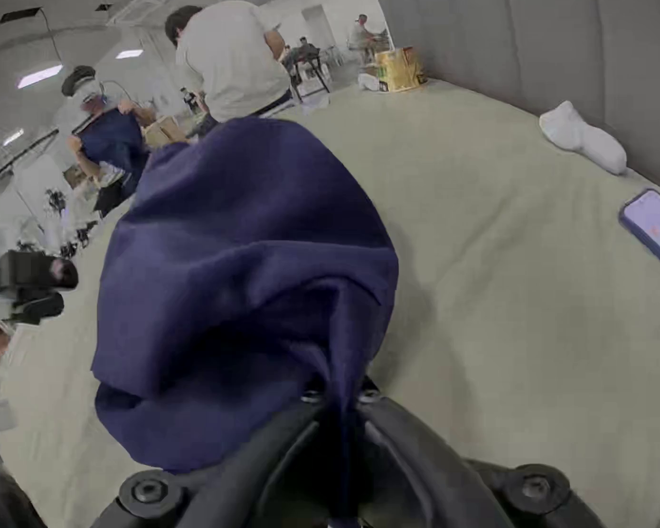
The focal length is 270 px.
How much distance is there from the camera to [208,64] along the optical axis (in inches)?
31.49

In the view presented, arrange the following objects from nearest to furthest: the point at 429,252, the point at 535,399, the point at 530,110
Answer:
the point at 535,399 → the point at 429,252 → the point at 530,110

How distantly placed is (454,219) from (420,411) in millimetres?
151

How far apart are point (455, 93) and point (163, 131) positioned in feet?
5.06

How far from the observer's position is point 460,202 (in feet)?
0.71

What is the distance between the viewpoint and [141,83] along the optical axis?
18.849ft

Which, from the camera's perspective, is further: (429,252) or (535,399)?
(429,252)

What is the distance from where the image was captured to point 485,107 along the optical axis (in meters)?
0.35

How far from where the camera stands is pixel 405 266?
0.19m

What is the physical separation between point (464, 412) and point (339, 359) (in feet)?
0.24

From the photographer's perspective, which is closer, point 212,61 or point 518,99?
point 518,99

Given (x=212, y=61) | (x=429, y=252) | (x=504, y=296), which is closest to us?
(x=504, y=296)

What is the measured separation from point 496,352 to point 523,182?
0.575ft

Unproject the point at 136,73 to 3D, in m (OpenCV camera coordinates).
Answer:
(-5.984, -5.719, 5.440)

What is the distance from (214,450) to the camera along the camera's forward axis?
0.10 m

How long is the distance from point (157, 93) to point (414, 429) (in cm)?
972.6

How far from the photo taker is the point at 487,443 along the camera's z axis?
0.10 meters

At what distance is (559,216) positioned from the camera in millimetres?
166

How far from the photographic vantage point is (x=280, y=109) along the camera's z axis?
1.02 m

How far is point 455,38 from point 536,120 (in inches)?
10.68

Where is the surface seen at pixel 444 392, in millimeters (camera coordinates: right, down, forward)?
(60, 69, 125)

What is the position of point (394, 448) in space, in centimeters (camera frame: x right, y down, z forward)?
(1.8, 5.3, 6.4)

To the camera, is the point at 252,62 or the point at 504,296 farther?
the point at 252,62
